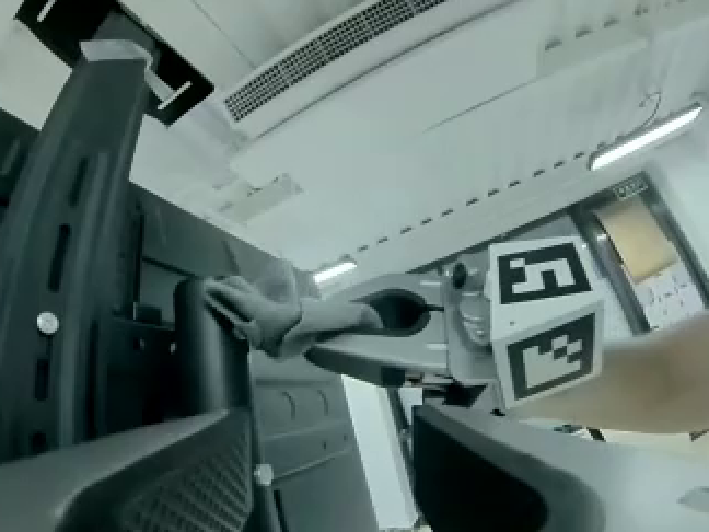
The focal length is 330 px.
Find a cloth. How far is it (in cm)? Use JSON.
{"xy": [270, 311], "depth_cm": 20.3}
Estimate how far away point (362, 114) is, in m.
1.54
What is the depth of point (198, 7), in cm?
115.8
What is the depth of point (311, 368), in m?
0.38
